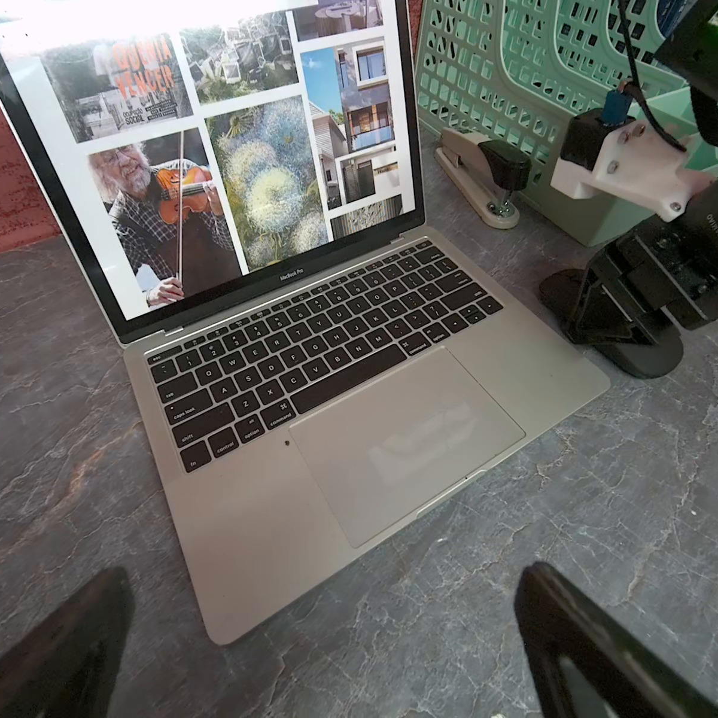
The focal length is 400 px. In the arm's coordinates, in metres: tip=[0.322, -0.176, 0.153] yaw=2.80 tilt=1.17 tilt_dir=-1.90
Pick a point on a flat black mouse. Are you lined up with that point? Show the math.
Flat black mouse: pixel (644, 359)
Going straight down, the gripper lands at: (327, 655)
Error right in the image ~ 0.237 m
Error up in the image ~ 0.169 m
Image right, in the arm's axes = (cos(yaw), sin(yaw)) = (cos(2.80), sin(2.80)) = (-0.942, 0.335)
Image up, in the arm's axes = (-sin(yaw), cos(yaw)) = (-0.335, -0.942)
Move = error right * image right + error up * image up = 0.237 * (-0.942, 0.335) + 0.169 * (-0.335, -0.942) = (-0.280, -0.080) m
Target = tip + move = (0.322, -0.176) + (-0.280, -0.080) = (0.042, -0.256) m
Length of the move = sqrt((-0.280)**2 + (-0.080)**2) = 0.291 m
Lined up (within 0.02 m)? 0.291 >= 0.02, so no
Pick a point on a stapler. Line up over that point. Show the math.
Stapler: pixel (480, 173)
Going straight down, the gripper lands at: (327, 655)
Error right in the image ~ 0.163 m
Error up in the image ~ 0.391 m
Image right, in the arm's axes = (cos(yaw), sin(yaw)) = (cos(2.80), sin(2.80)) = (-0.942, 0.335)
Image up, in the arm's axes = (-sin(yaw), cos(yaw)) = (-0.335, -0.942)
Move = error right * image right + error up * image up = 0.163 * (-0.942, 0.335) + 0.391 * (-0.335, -0.942) = (-0.285, -0.314) m
Target = tip + move = (0.322, -0.176) + (-0.285, -0.314) = (0.037, -0.490) m
Length of the move = sqrt((-0.285)**2 + (-0.314)**2) = 0.424 m
Lined up already (within 0.02 m)? 0.424 >= 0.02, so no
